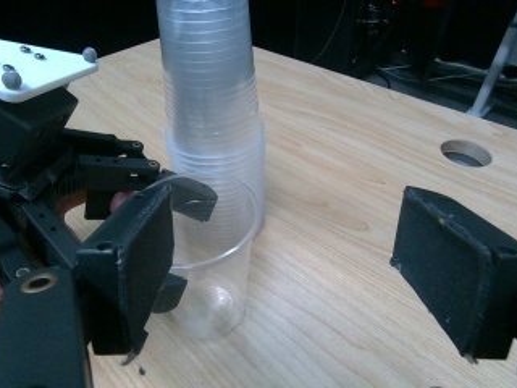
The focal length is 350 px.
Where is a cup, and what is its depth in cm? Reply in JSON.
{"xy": [214, 316], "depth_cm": 20.6}
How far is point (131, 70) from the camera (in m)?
0.548
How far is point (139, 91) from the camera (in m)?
0.495
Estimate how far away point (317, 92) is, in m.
0.481
